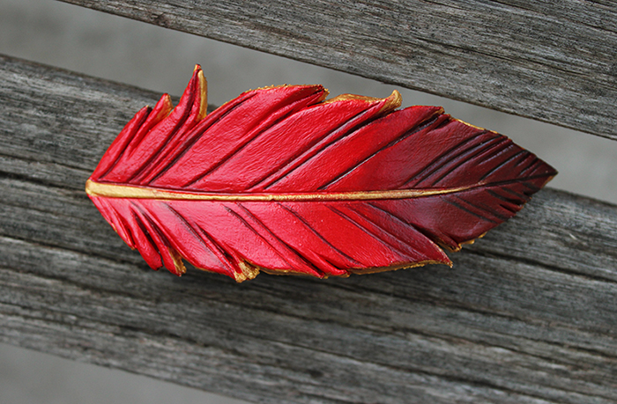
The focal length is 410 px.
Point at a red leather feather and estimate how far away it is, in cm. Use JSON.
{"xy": [305, 182], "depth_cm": 9.3}
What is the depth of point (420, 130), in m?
0.094
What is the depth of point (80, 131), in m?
0.114
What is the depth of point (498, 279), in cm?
11.8
